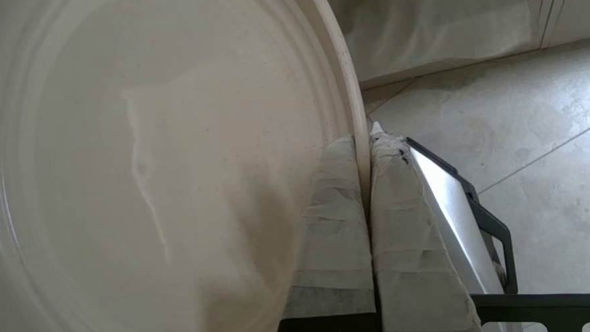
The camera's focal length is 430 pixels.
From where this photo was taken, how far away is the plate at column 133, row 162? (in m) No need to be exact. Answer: Looks like 0.20 meters.
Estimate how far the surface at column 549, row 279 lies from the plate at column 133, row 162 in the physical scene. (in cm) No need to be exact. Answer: ~106 centimeters
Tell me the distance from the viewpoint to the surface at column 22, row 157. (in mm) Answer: Depth: 205 millimeters.
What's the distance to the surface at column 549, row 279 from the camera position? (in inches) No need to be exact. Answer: 38 inches, roughly.
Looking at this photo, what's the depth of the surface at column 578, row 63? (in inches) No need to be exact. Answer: Close to 36 inches.
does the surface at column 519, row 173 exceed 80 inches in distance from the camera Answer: nope
